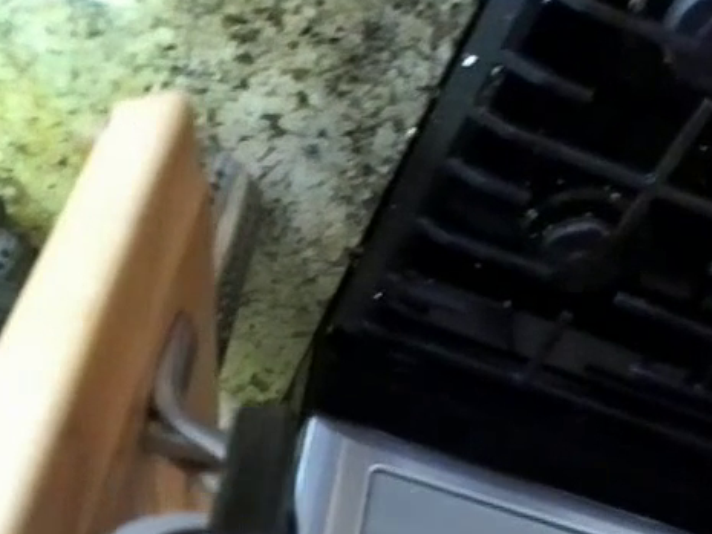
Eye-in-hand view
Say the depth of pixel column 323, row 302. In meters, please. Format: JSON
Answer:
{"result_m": 0.930}
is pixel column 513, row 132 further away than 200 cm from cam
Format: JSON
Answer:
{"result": false}
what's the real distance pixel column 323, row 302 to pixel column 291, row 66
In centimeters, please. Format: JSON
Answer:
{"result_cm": 21.5}
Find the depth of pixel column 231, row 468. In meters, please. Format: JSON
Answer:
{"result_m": 0.134}
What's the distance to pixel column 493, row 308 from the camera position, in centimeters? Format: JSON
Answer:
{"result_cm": 90.5}
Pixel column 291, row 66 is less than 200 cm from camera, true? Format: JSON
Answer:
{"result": true}
